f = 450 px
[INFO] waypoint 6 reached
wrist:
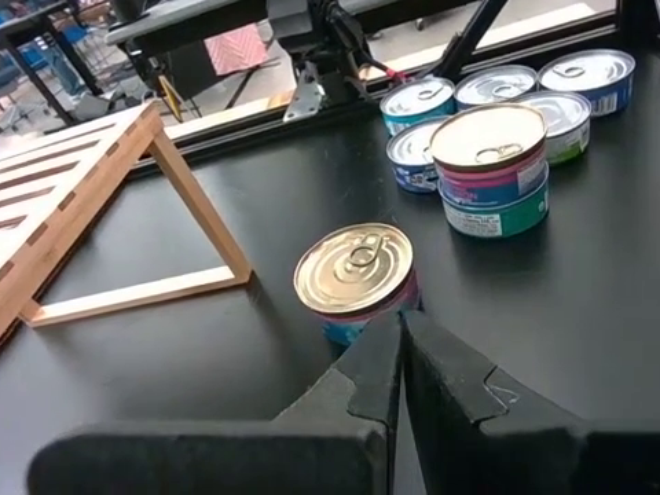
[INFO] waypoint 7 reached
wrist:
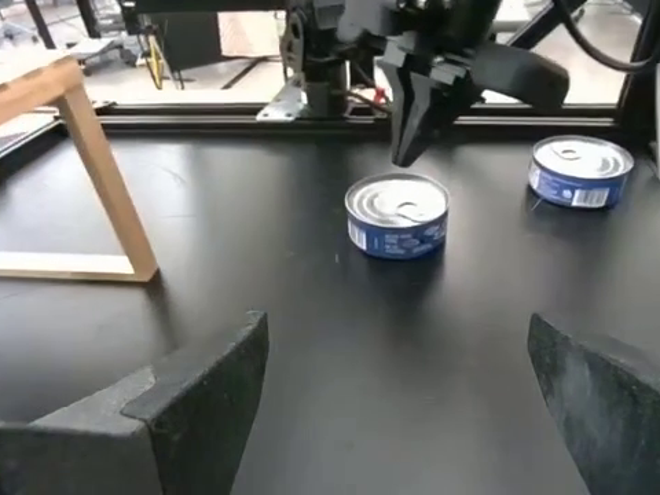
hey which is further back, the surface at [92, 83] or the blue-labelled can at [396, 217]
the surface at [92, 83]
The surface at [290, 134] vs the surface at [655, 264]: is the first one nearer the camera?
no
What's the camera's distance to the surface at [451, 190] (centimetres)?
42.9 cm
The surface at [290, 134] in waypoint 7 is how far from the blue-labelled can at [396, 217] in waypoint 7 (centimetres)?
27.1 cm
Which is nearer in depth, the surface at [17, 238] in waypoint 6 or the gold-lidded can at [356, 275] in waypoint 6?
the surface at [17, 238] in waypoint 6
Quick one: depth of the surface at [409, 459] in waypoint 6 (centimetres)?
24.2 cm
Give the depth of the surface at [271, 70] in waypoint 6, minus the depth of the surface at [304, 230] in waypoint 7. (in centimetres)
322.4 cm
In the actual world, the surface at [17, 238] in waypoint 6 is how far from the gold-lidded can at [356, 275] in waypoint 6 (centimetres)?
18.8 cm
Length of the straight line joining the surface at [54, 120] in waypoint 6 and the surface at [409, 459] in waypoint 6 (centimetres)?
503.4 cm
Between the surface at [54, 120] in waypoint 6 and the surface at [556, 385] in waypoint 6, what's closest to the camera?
the surface at [556, 385] in waypoint 6
